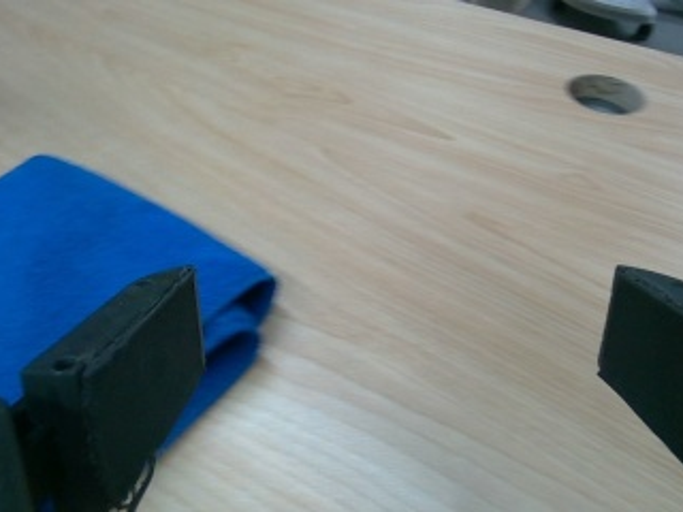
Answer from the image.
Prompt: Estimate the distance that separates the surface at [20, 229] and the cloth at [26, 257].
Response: roughly 0.6 in

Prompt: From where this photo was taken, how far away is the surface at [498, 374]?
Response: roughly 6.8 in

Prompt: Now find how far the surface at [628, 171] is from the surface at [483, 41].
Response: roughly 6.5 in

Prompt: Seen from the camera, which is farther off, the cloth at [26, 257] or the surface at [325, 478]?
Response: the cloth at [26, 257]

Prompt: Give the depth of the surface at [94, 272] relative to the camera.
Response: roughly 7.6 in

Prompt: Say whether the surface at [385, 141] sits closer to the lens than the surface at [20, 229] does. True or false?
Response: false

